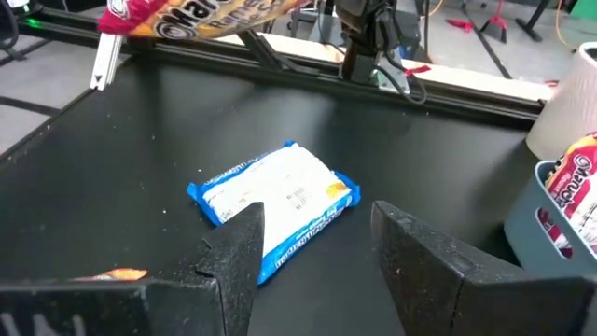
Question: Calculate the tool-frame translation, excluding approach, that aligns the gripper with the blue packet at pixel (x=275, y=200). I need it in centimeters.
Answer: left: 3.1 centimetres, down: 7.8 centimetres

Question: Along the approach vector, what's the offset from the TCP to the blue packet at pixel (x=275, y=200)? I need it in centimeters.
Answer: approximately 16.7 centimetres

